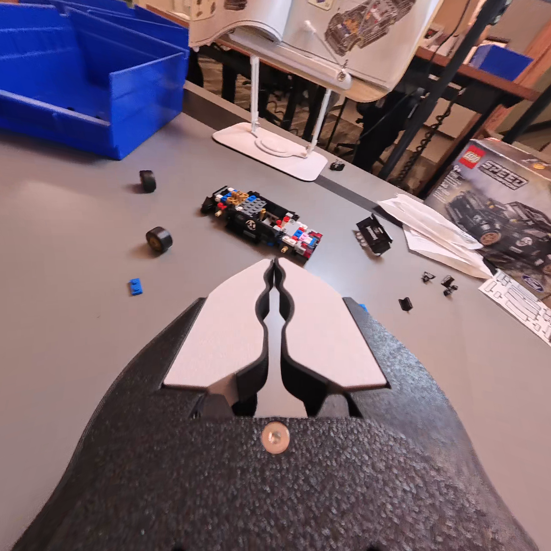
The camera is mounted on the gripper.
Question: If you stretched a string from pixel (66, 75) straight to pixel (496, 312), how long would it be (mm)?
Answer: Approximately 822 mm

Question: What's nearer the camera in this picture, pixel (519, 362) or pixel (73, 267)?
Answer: Pixel (73, 267)

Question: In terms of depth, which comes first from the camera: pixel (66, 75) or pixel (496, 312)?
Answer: Pixel (496, 312)

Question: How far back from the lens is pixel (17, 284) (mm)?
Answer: Approximately 185 mm

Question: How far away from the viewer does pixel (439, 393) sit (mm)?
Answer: Approximately 62 mm

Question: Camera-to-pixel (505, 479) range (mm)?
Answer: Approximately 185 mm

